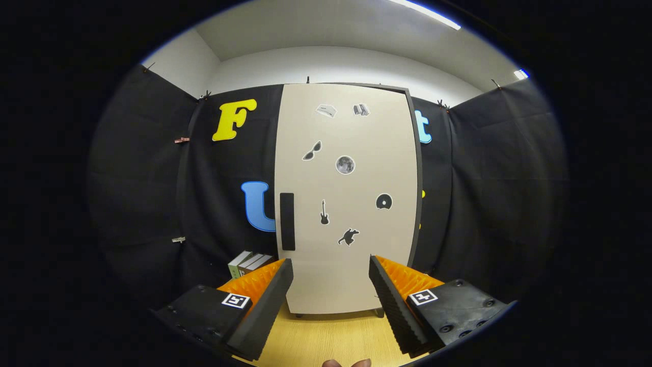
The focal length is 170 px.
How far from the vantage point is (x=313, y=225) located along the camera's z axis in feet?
1.073

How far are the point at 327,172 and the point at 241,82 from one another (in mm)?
1146

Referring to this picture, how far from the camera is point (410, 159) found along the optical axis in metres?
0.339

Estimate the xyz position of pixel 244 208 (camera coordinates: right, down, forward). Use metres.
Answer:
(-0.446, 0.108, 0.792)

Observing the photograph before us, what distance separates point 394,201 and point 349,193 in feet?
0.323

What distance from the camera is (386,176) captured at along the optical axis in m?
0.336

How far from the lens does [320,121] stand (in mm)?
330

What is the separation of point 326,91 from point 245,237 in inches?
33.46

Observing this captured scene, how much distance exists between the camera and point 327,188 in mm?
330

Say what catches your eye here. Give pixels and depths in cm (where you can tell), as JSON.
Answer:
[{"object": "cabinet door", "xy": [352, 204], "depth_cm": 33.1}, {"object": "ceiling strip light", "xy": [428, 14]}, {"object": "black cloth", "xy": [488, 193]}, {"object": "pale wall", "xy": [346, 66], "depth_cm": 88.3}, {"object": "dark upright handle", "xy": [288, 221], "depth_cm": 32.2}, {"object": "pale wooden table", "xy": [326, 339]}]

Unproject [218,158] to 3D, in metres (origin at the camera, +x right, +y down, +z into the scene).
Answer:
(-0.630, -0.204, 0.782)

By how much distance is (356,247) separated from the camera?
330 millimetres

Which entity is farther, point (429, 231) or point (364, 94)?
point (429, 231)

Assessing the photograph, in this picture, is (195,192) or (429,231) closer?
(195,192)

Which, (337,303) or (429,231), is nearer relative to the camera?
(337,303)

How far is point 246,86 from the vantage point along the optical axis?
0.816m

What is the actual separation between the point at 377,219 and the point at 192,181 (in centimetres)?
102.8

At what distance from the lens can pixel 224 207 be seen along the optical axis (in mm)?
772
